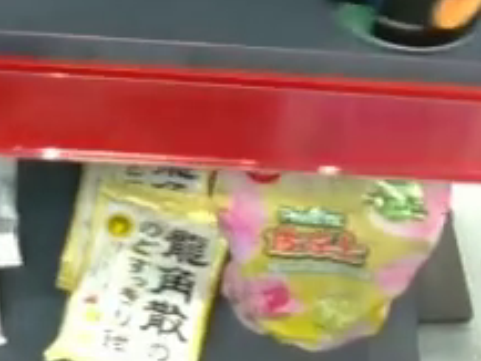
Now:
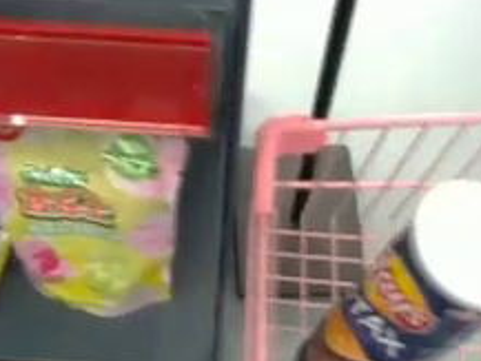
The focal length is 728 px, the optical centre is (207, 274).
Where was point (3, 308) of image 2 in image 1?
[213, 344]
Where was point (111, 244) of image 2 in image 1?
[352, 282]
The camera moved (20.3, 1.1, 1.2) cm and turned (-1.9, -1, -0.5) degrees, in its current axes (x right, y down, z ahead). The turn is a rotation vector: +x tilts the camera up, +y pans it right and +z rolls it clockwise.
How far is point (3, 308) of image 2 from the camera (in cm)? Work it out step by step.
Match in image 1: (213, 344)
Lens distortion: small
With the camera's turn undone = (213, 344) rotated by (1.9, 1, 0.5) degrees = (225, 320)
Parallax in x = 225 - 3 = 222 px
Pixels from centre = 225 - 207 = 18 px
Depth = (focal length · move right - pixels from centre · move ahead) / parallax = (728 · 20.3 - 18 · 1.2) / 222 = (14778.4 - 21.6) / 222 = 14756.8 / 222 = 66.5 cm
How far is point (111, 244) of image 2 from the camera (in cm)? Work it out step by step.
Match in image 1: (352, 282)
Lens distortion: small
With the camera's turn undone = (352, 282) rotated by (1.9, 1, 0.5) degrees = (365, 259)
Parallax in x = 365 - 111 = 254 px
Pixels from centre = 365 - 207 = 158 px
Depth = (focal length · move right - pixels from centre · move ahead) / parallax = (728 · 20.3 - 158 · 1.2) / 254 = (14778.4 - 189.6) / 254 = 14588.8 / 254 = 57.4 cm
